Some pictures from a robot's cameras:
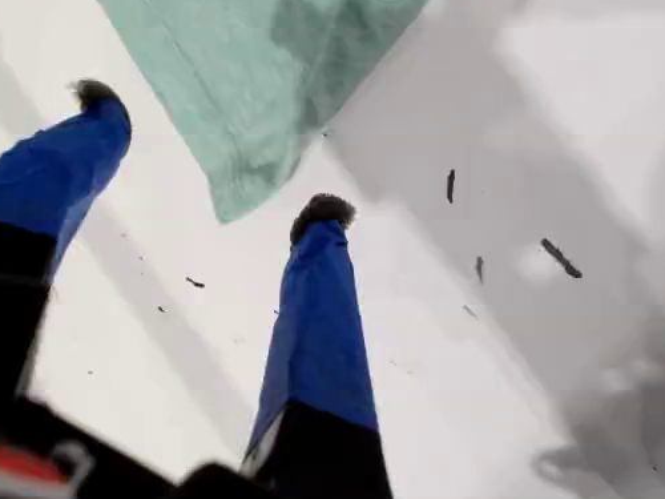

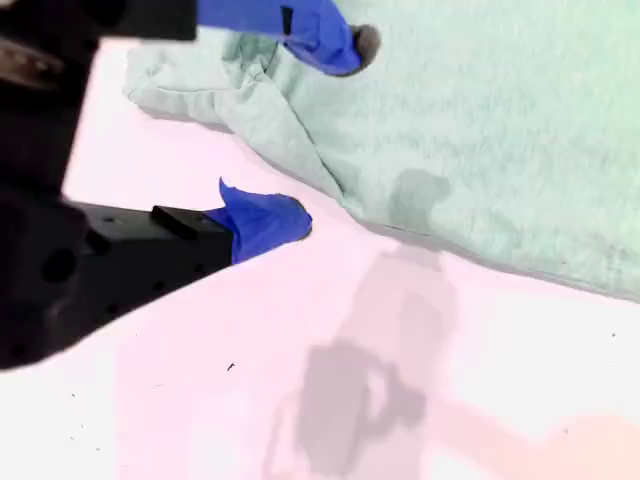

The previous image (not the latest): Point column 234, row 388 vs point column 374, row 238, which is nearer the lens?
point column 374, row 238
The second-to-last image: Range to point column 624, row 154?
18.5 centimetres
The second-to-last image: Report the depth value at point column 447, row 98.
20.0 centimetres
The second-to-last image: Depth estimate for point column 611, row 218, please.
19.3 centimetres
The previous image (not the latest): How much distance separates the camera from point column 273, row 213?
24.8 centimetres
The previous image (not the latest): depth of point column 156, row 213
27.8 centimetres
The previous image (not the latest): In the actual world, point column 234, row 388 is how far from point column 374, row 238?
11.6 centimetres
